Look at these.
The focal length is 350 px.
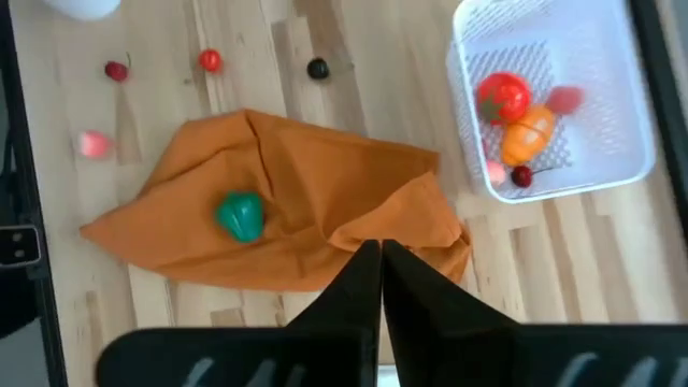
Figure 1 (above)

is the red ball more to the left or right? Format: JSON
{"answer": "right"}
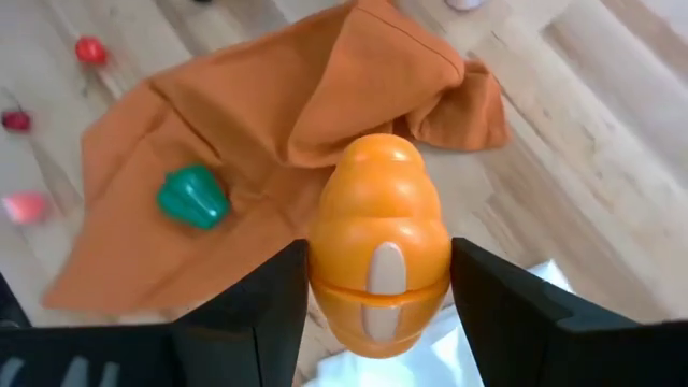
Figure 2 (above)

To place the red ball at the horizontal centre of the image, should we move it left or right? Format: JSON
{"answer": "right"}
